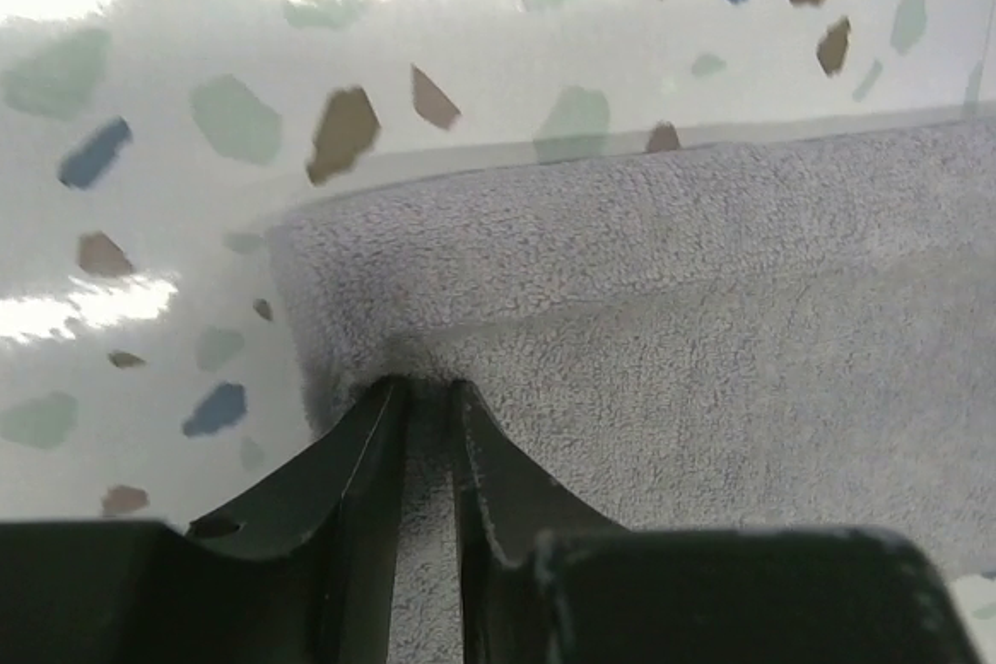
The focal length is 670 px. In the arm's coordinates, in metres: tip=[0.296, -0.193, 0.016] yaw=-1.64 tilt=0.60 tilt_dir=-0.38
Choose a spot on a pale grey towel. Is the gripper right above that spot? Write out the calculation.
Pale grey towel: pixel (737, 333)
Where the gripper would land: (425, 393)
Offset right in the image: about 0.077 m
Offset up in the image: about 0.008 m
Image right, in the arm's axes = (cos(yaw), sin(yaw)) = (cos(-1.64), sin(-1.64)) = (-0.069, -0.998)
Image up, in the arm's axes = (-sin(yaw), cos(yaw)) = (0.998, -0.069)
Move = offset right * image right + offset up * image up = 0.077 * (-0.069, -0.998) + 0.008 * (0.998, -0.069) = (0.003, -0.077) m
New position = tip + move = (0.296, -0.193) + (0.003, -0.077) = (0.299, -0.270) m
Distance to move = sqrt(0.003^2 + (-0.077)^2) = 0.077 m
Lined up (within 0.02 m)? 0.077 >= 0.02, so no
